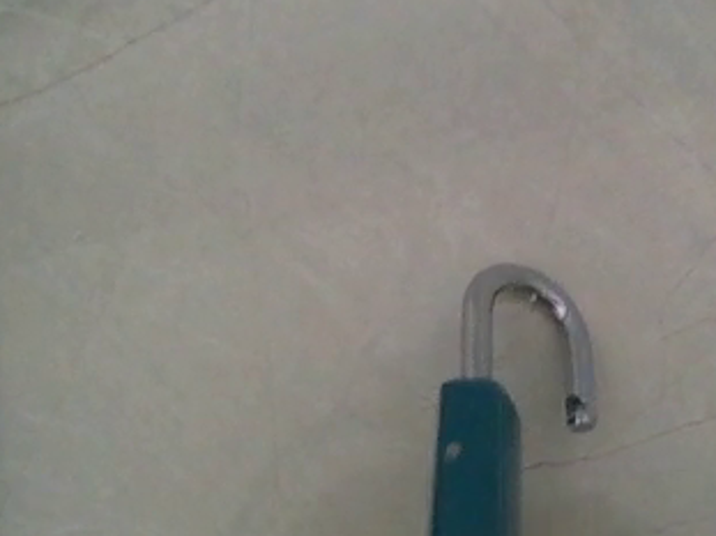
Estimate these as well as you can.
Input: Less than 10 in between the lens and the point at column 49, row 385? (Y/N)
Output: Y
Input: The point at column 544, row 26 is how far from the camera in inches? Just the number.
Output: 5.5
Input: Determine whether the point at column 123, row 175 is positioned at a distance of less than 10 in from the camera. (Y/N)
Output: Y
